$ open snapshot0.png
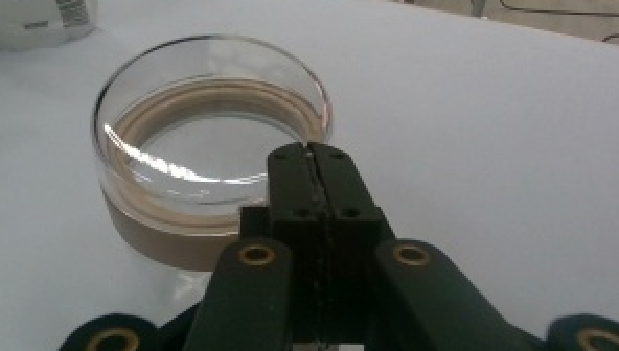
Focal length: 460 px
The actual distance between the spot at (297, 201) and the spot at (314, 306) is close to 1.9 cm.
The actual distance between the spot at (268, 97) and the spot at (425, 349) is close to 12.3 cm.
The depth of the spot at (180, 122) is 15.7 cm.
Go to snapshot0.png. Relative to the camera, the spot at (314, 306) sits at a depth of 8.2 cm.
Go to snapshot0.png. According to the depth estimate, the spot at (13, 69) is 34.8 cm from the camera.
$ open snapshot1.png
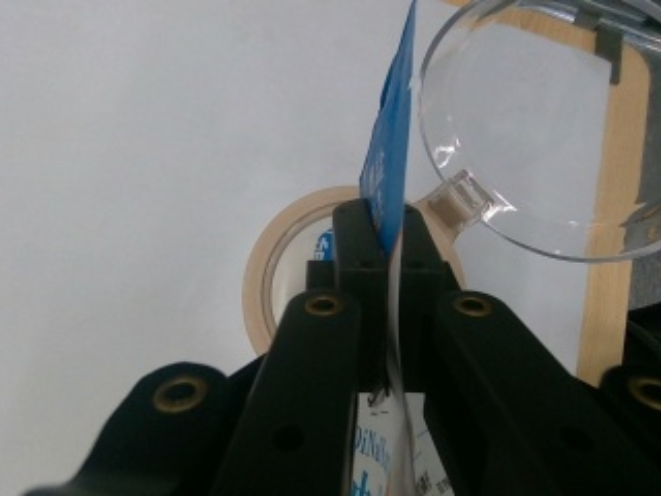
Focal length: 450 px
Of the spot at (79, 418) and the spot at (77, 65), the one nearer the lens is the spot at (79, 418).
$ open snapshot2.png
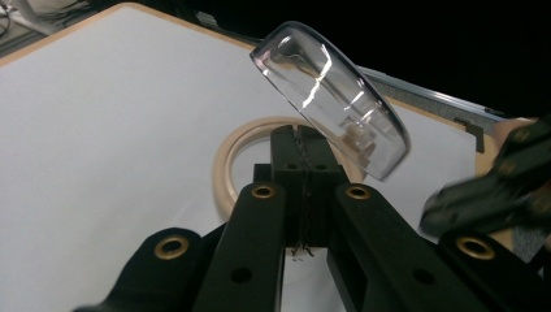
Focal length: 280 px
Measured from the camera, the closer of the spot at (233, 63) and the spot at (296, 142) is the spot at (296, 142).
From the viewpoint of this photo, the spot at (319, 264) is 21.3 cm away.
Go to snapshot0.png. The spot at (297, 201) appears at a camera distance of 8.7 cm.
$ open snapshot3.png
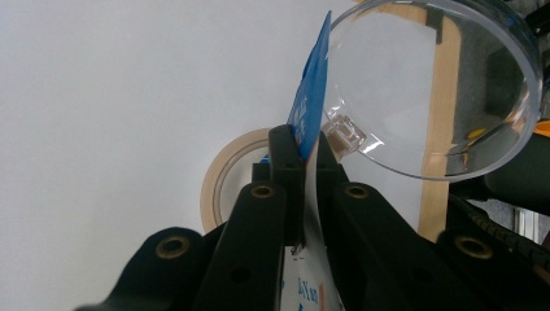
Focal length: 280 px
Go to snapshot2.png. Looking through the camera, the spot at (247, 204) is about 7.3 cm away.
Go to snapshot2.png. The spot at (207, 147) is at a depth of 27.1 cm.
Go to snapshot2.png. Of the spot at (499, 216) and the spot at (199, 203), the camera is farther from the spot at (199, 203).
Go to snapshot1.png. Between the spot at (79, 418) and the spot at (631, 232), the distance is 24.5 cm.
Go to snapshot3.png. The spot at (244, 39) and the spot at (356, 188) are 22.0 cm apart.
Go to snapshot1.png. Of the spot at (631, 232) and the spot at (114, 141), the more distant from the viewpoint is the spot at (114, 141).
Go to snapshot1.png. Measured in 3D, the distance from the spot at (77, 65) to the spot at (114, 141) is 5.0 cm.
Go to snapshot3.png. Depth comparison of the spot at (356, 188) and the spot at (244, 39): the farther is the spot at (244, 39).
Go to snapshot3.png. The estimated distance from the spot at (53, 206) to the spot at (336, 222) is 22.8 cm.
